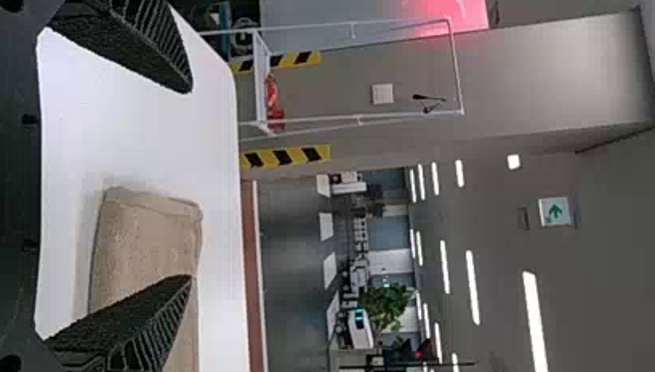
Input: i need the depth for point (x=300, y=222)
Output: 501.6cm.
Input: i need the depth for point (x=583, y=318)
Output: 282.7cm.
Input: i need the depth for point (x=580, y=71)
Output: 199.4cm.
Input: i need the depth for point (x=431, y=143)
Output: 209.7cm.
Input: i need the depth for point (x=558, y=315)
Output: 323.0cm.
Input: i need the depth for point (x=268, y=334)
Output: 318.2cm.
